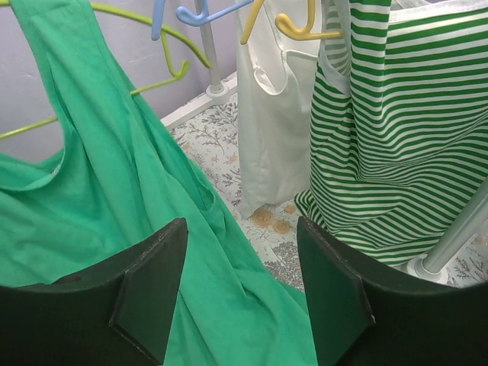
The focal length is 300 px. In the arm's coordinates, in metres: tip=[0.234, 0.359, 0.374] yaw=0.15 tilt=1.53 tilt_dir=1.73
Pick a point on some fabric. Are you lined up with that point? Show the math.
Fabric: pixel (114, 191)
Going straight down, the gripper lands at: (269, 340)
Error right in the image ≈ -0.168 m
Error up in the image ≈ 0.132 m
Image right, in the arm's axes = (cos(yaw), sin(yaw)) = (cos(0.15), sin(0.15)) = (0.989, 0.149)
Image up, in the arm's axes = (-sin(yaw), cos(yaw)) = (-0.149, 0.989)
Move = error right × image right + error up × image up = -0.168 × (0.989, 0.149) + 0.132 × (-0.149, 0.989) = (-0.186, 0.106) m
Goal = tip + move = (0.234, 0.359) + (-0.186, 0.106) = (0.048, 0.465) m
Length of the move = √((-0.186)² + 0.106²) = 0.214 m
Lined up (within 0.02 m)? 0.214 ≥ 0.02, so no
